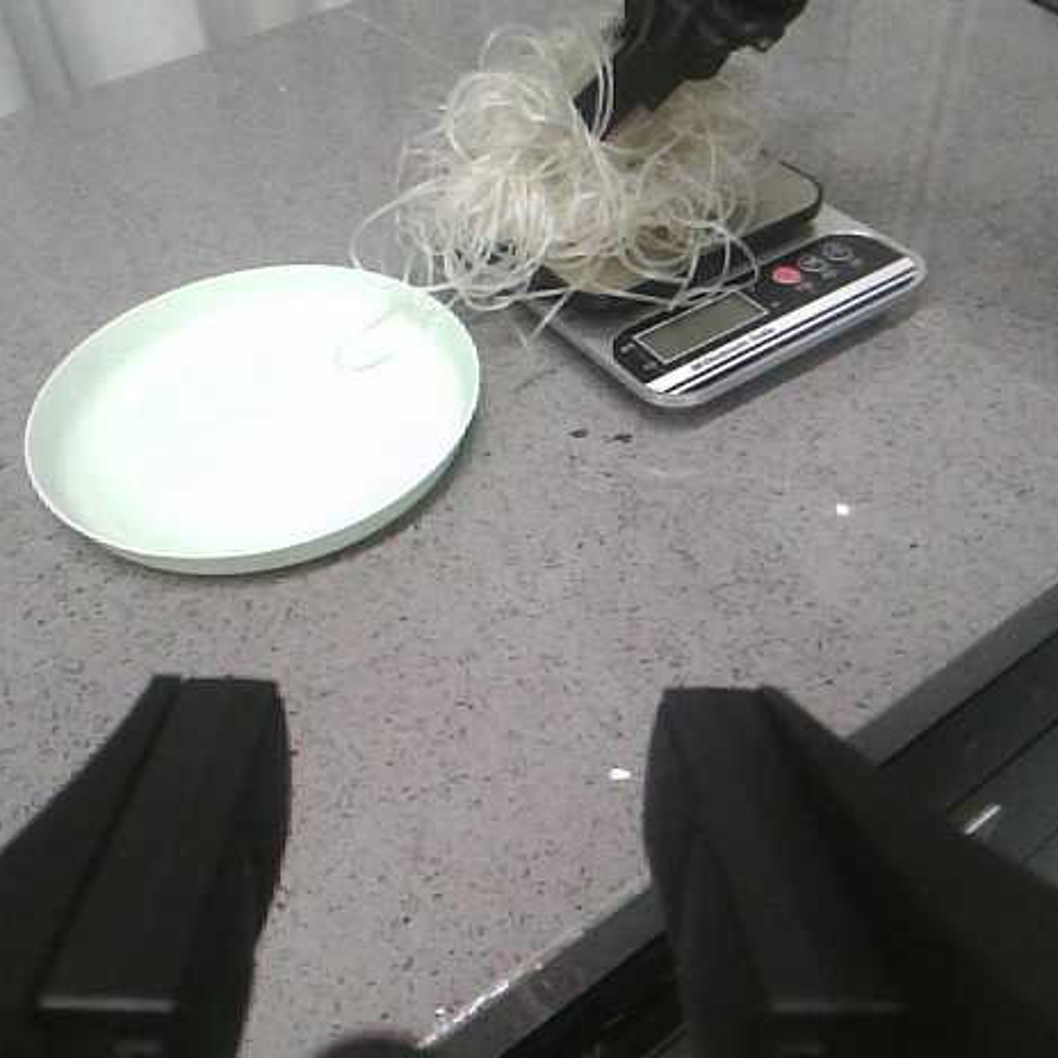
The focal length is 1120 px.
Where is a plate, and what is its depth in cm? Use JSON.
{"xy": [261, 416], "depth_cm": 46.6}
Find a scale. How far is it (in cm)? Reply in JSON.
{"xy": [828, 274], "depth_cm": 47.5}
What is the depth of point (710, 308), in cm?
46.4
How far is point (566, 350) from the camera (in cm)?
48.7
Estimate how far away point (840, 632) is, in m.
0.367
